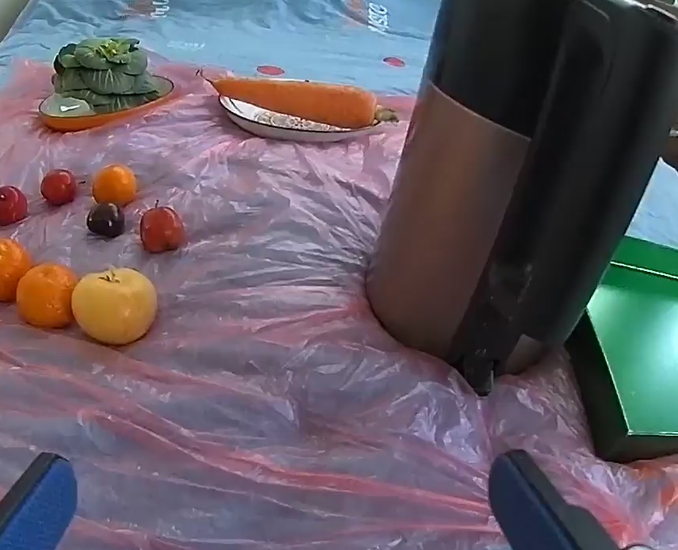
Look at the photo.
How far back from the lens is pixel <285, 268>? 333 millimetres
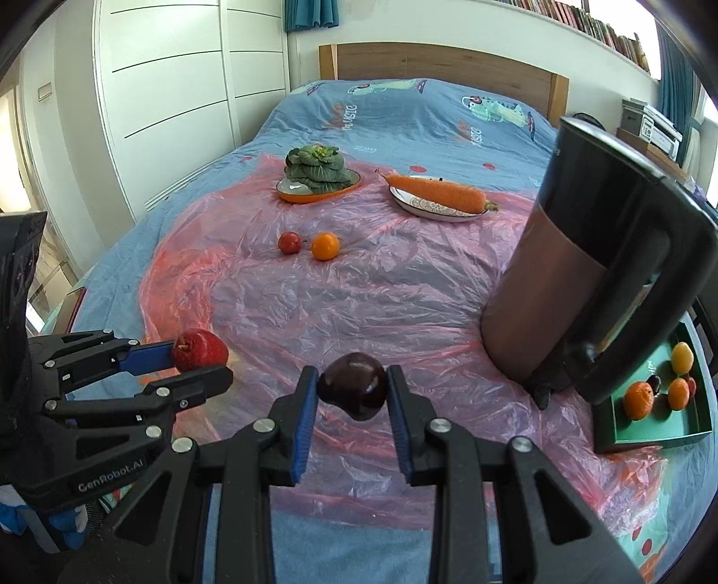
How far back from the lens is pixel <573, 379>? 146 millimetres
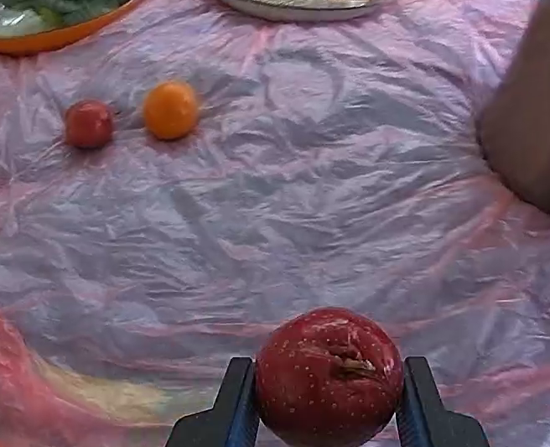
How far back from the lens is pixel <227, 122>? 337 millimetres
